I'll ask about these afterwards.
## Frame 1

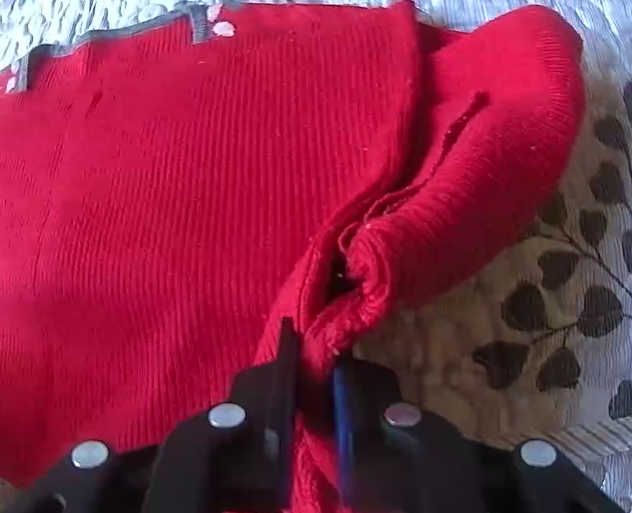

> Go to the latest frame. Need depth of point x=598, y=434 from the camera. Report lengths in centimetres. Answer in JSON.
{"result_cm": 15.7}
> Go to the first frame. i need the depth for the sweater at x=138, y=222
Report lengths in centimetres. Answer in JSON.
{"result_cm": 19.2}
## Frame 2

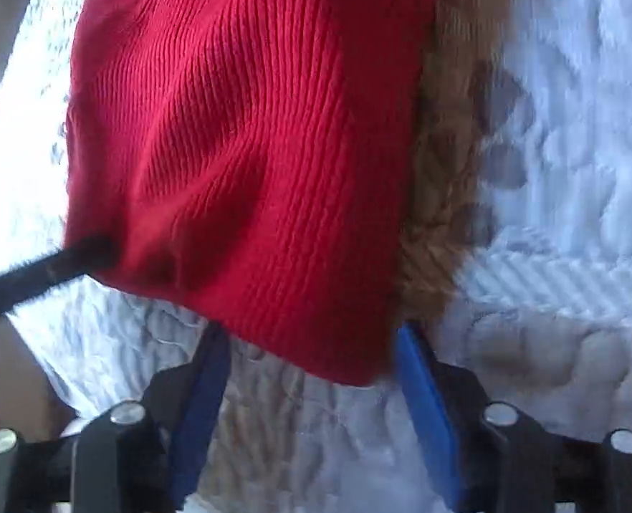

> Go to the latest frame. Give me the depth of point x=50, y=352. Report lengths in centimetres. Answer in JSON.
{"result_cm": 35.1}
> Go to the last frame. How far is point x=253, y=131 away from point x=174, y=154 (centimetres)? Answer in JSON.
{"result_cm": 4.5}
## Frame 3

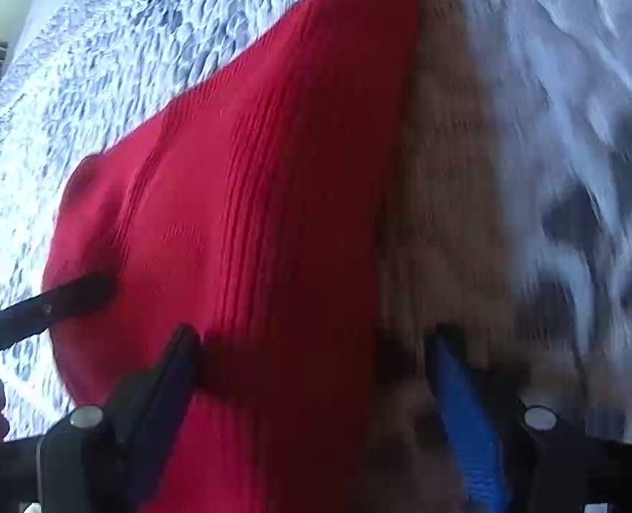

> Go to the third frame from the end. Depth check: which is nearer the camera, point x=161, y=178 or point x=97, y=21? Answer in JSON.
{"result": "point x=161, y=178"}
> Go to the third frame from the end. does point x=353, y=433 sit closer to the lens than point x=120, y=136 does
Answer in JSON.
{"result": true}
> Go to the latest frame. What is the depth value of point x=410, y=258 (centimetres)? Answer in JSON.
{"result_cm": 14.5}
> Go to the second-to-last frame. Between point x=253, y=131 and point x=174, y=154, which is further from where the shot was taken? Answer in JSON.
{"result": "point x=174, y=154"}
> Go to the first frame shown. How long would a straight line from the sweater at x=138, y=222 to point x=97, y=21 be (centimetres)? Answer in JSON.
{"result_cm": 18.6}
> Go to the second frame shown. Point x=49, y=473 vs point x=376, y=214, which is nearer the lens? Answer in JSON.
{"result": "point x=49, y=473"}
